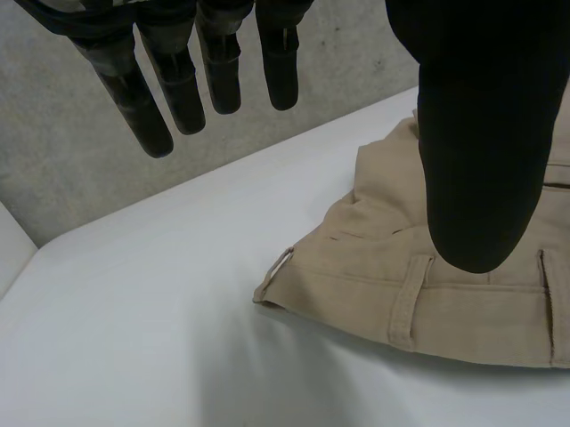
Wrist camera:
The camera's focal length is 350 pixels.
Looking at this photo, what's the depth of pixel x=261, y=307? Answer in a sentence.
That's 32.1 centimeters.
what is the distance from camera to pixel x=339, y=83 minus the distance to pixel x=289, y=299
Tell me briefly.
Looks like 42.3 centimeters.
So how far away from us is pixel x=56, y=174 in this picture? Answer in a sentence.
The depth is 63.7 centimeters.
